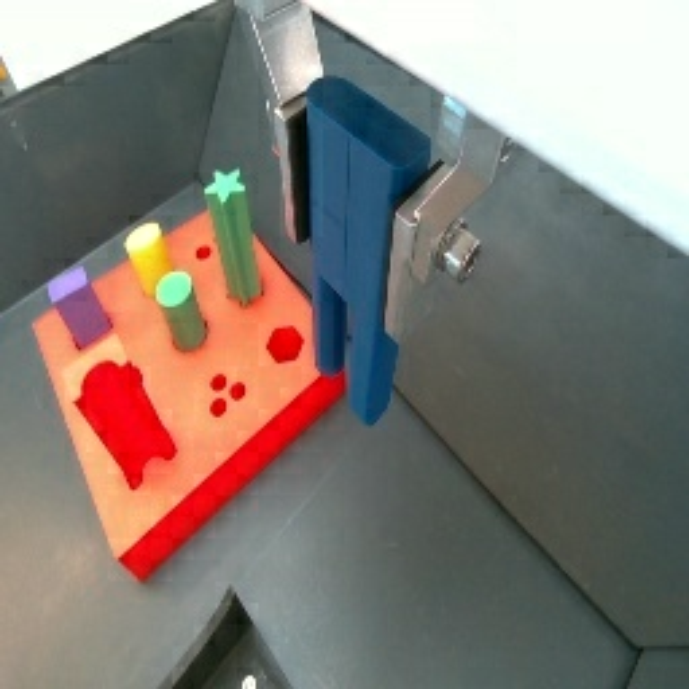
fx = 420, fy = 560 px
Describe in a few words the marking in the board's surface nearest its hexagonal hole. Three small round holes in a cluster
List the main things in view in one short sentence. A gripper holds a blue piece above a grey bin containing a red board with green, yellow and purple pieces standing in it.
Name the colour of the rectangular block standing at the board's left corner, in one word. Purple
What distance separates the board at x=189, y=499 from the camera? 0.343 m
